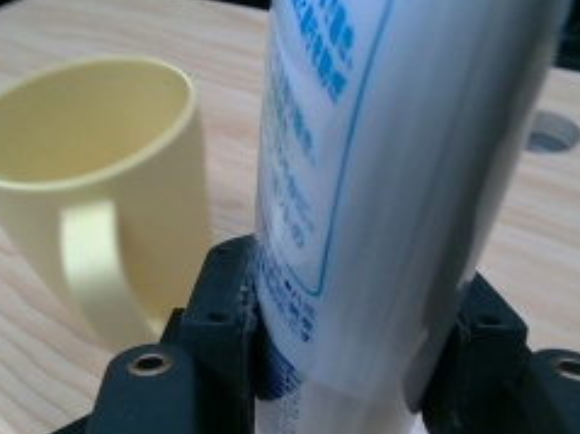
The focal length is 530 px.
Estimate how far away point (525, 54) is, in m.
0.045
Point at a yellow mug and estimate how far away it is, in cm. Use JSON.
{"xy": [78, 146], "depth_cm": 23.4}
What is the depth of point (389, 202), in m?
0.055
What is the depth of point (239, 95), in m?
0.390
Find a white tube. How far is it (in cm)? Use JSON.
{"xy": [411, 54], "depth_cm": 4.6}
